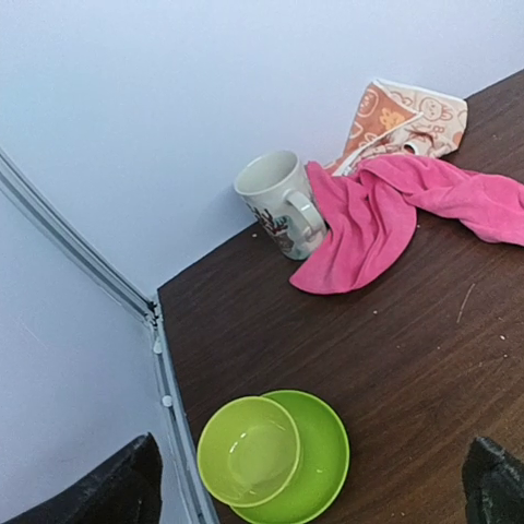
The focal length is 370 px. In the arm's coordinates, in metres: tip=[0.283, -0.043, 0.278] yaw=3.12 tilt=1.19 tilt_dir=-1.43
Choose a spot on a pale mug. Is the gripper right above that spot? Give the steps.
Pale mug: pixel (271, 199)
Where the gripper would land: (417, 513)
Gap right in the image ≈ -0.106 m
Gap up in the image ≈ 0.335 m
Image right, in the arm's axes = (cos(yaw), sin(yaw)) = (cos(3.12), sin(3.12)) = (-1.000, 0.022)
Image up, in the arm's axes = (-sin(yaw), cos(yaw)) = (-0.022, -1.000)
Move = gap right * image right + gap up * image up = -0.106 * (-1.000, 0.022) + 0.335 * (-0.022, -1.000) = (0.099, -0.337) m
Target = tip + move = (0.283, -0.043) + (0.099, -0.337) = (0.382, -0.380) m
Length of the move = sqrt(0.099^2 + (-0.337)^2) = 0.351 m
Lined up (within 0.02 m)? 0.351 >= 0.02, so no
